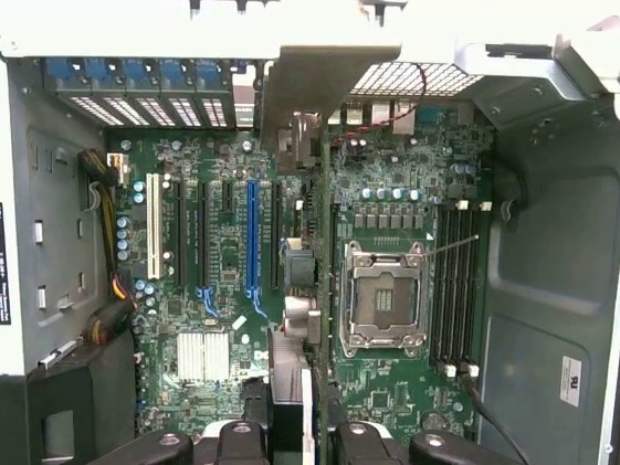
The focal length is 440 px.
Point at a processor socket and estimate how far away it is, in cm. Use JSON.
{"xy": [382, 285], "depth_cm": 37.8}
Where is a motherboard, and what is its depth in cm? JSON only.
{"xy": [226, 239], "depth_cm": 37.1}
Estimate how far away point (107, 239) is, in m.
0.36
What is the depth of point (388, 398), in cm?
39.3
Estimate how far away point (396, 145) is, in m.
0.37
